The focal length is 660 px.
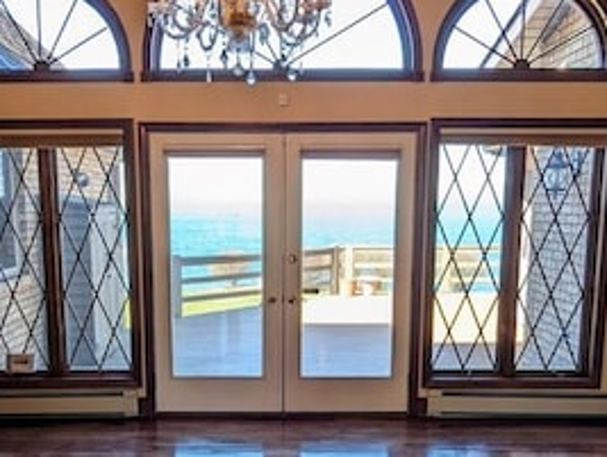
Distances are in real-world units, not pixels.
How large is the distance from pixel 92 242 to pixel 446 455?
2.84 meters

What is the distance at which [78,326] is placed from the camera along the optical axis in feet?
15.6

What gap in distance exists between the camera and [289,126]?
4.68 meters

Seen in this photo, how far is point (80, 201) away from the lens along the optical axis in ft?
15.4

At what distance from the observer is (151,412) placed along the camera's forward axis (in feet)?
15.4

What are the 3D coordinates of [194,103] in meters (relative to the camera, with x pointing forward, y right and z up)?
(4.65, -0.76, 0.83)

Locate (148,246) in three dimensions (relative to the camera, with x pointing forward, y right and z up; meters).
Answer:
(4.66, -1.10, -0.14)

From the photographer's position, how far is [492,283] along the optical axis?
4873 millimetres

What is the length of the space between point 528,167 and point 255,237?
1968 millimetres

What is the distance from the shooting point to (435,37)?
15.5ft

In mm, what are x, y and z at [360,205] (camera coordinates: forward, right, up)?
(4793, 388, 137)

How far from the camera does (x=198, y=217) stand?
186 inches

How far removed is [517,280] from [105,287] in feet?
9.76

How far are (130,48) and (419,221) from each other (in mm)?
2297

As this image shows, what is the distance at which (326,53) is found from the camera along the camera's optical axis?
4.74 metres

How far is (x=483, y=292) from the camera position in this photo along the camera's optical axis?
192 inches

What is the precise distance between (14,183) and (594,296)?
4199 mm

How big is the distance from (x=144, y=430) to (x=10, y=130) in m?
2.26
